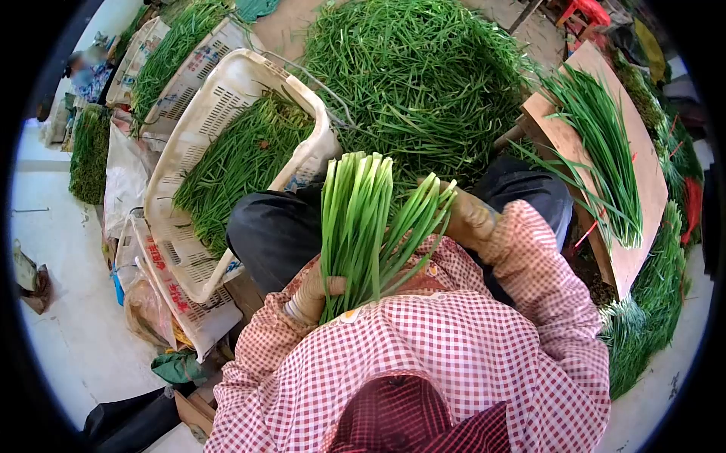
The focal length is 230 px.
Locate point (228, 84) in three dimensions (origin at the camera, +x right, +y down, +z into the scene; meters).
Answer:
(-0.445, -0.448, 0.561)

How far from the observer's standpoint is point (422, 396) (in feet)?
0.505

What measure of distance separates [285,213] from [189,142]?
1.920 ft

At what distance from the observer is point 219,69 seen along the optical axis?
0.482 metres

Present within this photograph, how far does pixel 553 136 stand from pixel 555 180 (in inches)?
4.57

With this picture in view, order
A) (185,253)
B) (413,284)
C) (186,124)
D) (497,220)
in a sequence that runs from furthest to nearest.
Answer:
1. (185,253)
2. (186,124)
3. (413,284)
4. (497,220)

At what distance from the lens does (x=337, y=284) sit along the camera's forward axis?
0.971 ft

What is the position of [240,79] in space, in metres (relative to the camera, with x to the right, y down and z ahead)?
(-0.417, -0.473, 0.586)

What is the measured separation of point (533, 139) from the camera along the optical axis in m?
0.398

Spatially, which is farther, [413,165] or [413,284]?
[413,165]

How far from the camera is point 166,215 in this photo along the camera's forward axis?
661mm

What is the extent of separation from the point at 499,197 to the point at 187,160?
0.972 m

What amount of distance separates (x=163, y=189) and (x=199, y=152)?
0.667 feet

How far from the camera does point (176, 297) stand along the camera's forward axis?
61.9cm

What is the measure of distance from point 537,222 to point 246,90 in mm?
885

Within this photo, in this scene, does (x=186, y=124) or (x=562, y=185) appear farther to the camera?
(x=186, y=124)

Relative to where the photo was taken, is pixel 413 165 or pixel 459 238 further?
pixel 413 165

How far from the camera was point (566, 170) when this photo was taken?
12.68 inches

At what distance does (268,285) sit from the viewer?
0.358 meters

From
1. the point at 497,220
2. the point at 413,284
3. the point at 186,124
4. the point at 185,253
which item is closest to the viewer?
the point at 497,220

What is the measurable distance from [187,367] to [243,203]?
2.342 feet

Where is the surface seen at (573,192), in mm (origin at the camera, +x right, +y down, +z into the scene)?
(449, -62, 345)

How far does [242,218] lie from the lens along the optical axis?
34.7cm
